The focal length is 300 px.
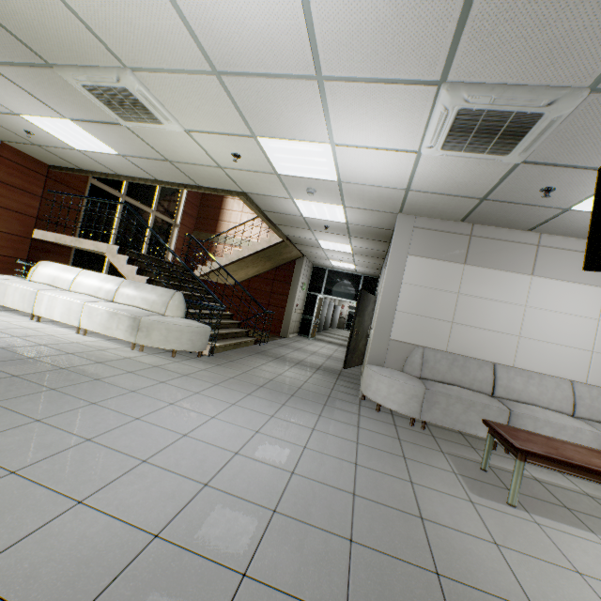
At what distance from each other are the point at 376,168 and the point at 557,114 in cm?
188

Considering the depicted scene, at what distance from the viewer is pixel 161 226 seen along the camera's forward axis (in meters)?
11.2

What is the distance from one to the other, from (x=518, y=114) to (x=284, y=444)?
351 cm

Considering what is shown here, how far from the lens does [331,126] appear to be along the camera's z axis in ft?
10.7

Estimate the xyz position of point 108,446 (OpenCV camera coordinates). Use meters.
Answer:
(-1.43, 1.09, 2.24)

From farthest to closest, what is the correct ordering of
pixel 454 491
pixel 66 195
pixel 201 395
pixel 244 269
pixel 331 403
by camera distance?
pixel 244 269 → pixel 66 195 → pixel 331 403 → pixel 201 395 → pixel 454 491

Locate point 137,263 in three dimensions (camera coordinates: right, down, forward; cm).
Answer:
(-353, -80, 652)

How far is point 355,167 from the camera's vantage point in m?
4.01

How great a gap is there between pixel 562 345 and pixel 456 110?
13.7 ft

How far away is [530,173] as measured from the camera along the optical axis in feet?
10.8

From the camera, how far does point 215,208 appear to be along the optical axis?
12.8m

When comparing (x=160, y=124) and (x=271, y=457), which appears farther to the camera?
(x=160, y=124)

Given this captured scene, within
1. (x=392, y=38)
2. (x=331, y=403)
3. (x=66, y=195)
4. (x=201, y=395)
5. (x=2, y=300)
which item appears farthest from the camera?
(x=66, y=195)

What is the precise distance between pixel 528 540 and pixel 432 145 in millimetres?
3499

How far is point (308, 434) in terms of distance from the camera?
3236 millimetres

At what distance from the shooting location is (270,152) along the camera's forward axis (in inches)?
162

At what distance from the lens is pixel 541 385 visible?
14.8 ft

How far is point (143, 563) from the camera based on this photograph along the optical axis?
1400 mm

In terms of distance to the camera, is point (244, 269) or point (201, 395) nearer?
point (201, 395)

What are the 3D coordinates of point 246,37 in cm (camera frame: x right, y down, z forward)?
(-42, -206, 235)

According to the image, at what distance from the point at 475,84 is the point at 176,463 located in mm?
3663

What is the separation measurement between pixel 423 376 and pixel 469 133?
135 inches
